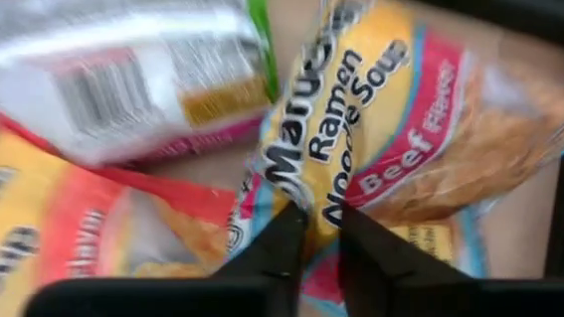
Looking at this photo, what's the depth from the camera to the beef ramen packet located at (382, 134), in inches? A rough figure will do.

4 in

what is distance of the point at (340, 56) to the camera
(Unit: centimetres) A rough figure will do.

10 cm

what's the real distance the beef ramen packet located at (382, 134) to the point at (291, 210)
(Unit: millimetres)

39 mm

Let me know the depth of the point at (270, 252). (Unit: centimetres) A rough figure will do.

7 cm

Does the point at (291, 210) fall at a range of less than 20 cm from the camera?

yes

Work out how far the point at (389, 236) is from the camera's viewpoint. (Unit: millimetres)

76 mm

